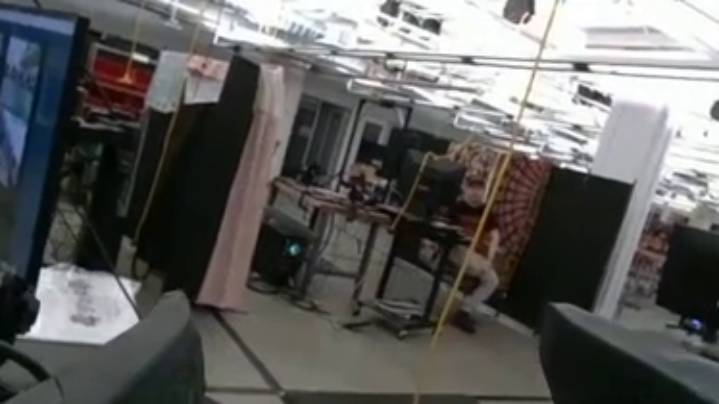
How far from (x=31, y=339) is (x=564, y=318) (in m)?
1.092

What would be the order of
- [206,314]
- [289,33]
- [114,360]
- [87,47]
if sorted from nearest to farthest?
1. [114,360]
2. [87,47]
3. [206,314]
4. [289,33]

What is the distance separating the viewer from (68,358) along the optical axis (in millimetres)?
986

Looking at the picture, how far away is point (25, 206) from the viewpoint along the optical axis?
0.860 metres

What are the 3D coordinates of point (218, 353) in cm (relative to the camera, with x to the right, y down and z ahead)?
(-83.7, 89.1, 361.3)

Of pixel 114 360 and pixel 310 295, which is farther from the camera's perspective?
pixel 310 295

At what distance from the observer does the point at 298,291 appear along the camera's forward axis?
5.117 metres

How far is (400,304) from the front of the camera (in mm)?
5232

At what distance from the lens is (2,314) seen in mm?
479

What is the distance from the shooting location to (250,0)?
4.733m

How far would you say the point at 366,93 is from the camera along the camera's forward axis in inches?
194.82

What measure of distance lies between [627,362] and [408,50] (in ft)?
15.904

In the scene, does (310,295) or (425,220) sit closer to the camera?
(425,220)

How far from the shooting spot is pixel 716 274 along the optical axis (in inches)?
85.87

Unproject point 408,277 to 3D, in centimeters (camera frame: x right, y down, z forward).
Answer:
(41.4, 65.8, 540.5)

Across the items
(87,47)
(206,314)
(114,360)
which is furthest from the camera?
(206,314)

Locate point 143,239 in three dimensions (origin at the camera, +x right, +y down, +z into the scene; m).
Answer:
(-1.491, 0.258, 4.204)

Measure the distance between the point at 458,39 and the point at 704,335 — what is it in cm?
311.8

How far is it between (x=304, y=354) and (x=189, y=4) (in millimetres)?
2716

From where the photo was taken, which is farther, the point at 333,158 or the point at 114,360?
the point at 333,158

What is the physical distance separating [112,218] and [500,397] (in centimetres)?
341.5

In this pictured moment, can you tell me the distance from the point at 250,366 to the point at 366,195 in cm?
175.8

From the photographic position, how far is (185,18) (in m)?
4.660
